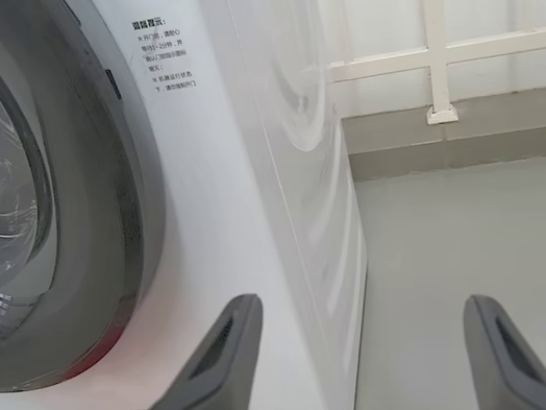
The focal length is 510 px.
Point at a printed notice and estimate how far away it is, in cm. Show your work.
Pixel: (159, 38)
Endpoints: (154, 18), (176, 89)
Apparent span = sqrt((176 - 154)**2 + (89 - 18)**2) = 74 px
True span ~ 4.8 cm
Depth = focal length * true span / apparent span = 510 * 4.8 / 74 = 33.1 cm
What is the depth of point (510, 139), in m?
1.170
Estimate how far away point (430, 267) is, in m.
0.899
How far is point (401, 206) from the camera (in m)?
1.093
